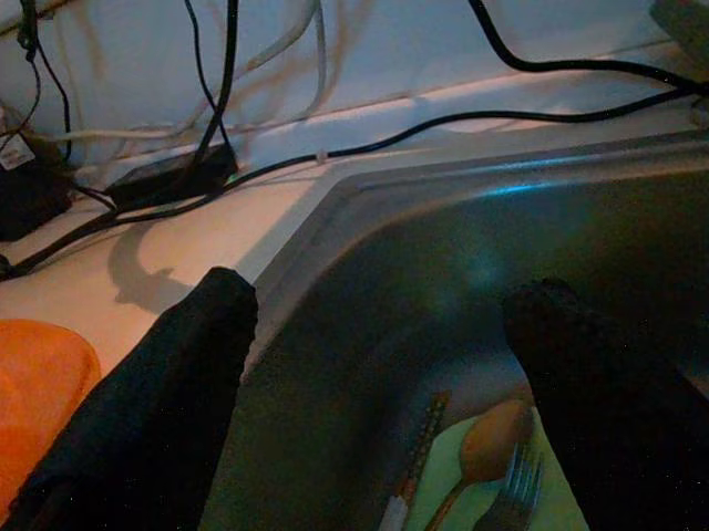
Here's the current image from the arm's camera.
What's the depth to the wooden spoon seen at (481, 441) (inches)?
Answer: 12.0
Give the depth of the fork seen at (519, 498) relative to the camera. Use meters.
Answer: 0.264
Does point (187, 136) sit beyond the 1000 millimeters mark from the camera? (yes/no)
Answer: No.
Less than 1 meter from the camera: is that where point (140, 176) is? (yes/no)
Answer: Yes.
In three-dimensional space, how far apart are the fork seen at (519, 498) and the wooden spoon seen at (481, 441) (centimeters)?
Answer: 4.6
